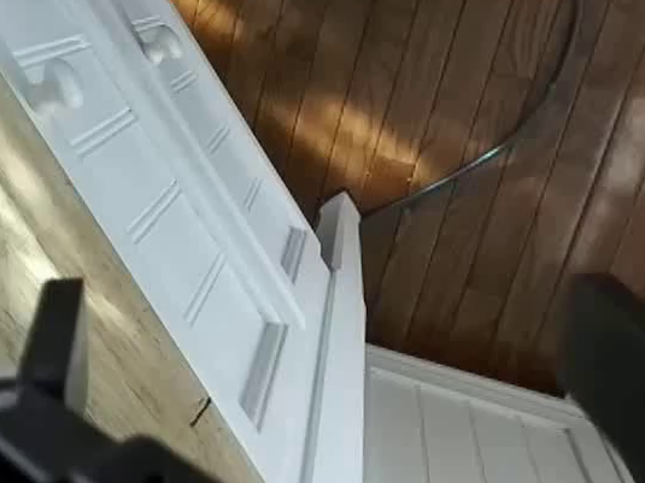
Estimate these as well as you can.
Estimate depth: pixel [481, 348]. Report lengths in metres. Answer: The depth is 1.480 metres.
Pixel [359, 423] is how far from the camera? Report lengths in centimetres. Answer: Estimated at 71.8 centimetres.
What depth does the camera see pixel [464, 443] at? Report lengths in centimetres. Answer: That's 121.3 centimetres.
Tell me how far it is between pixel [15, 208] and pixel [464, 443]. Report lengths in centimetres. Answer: ~94.2 centimetres
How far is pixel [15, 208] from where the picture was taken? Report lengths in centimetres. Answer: That's 36.7 centimetres.
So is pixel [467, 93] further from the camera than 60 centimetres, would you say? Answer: Yes
